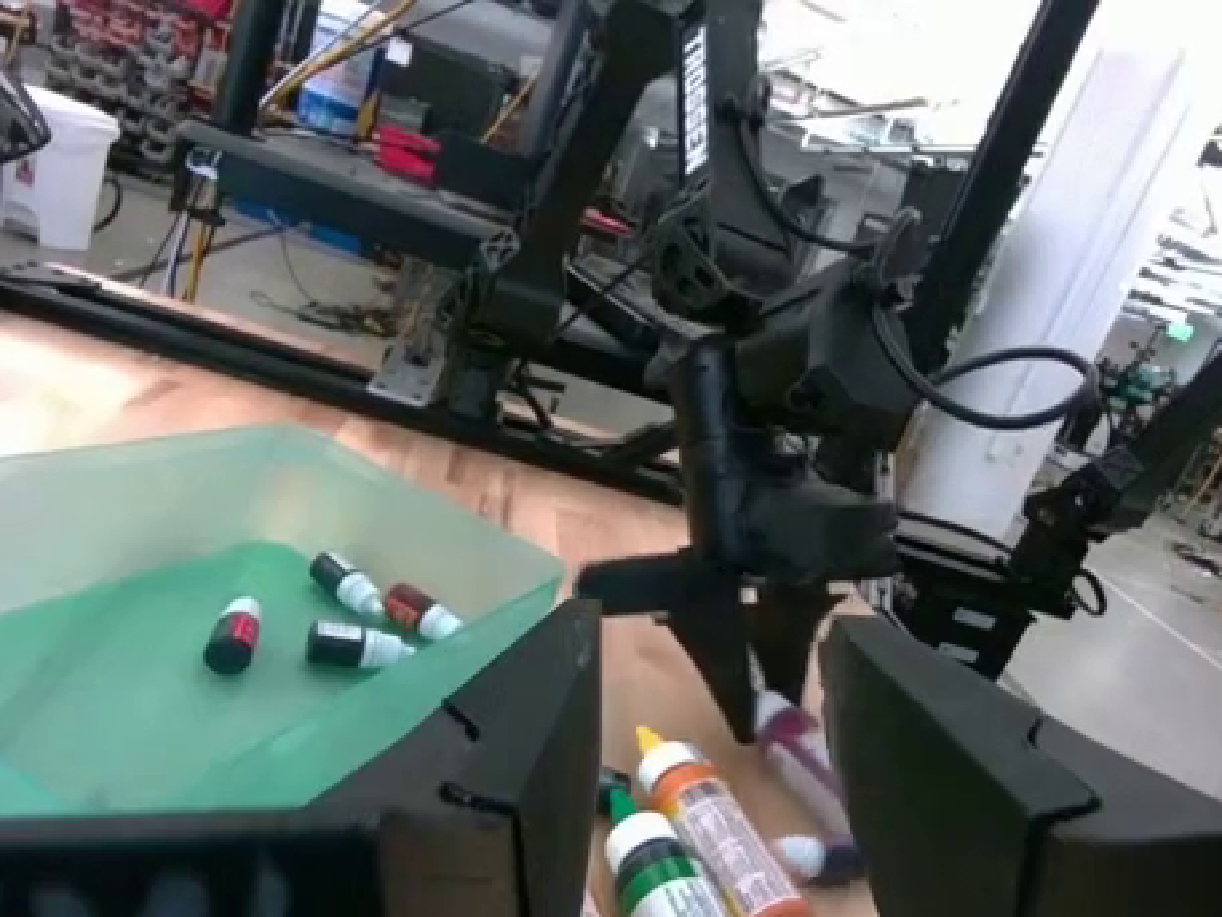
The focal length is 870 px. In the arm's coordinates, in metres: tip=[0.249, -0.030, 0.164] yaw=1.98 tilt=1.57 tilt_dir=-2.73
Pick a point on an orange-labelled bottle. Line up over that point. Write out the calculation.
Orange-labelled bottle: at (685, 790)
Going straight down, the gripper lands: below the picture
Error right in the picture ~ 0.056 m
Error up in the picture ~ 0.159 m
Picture right, in the arm's axes = (cos(yaw), sin(yaw)) = (cos(1.98), sin(1.98)) = (-0.398, 0.917)
Picture up, in the arm's axes = (-sin(yaw), cos(yaw)) = (-0.917, -0.398)
Move = error right * picture right + error up * picture up = 0.056 * (-0.398, 0.917) + 0.159 * (-0.917, -0.398) = (-0.168, -0.012) m
New position = tip + move = (0.249, -0.030) + (-0.168, -0.012) = (0.081, -0.042) m
Length of the move = sqrt((-0.168)**2 + (-0.012)**2) = 0.168 m
Lined up already (within 0.02 m)? 0.168 >= 0.02, so no
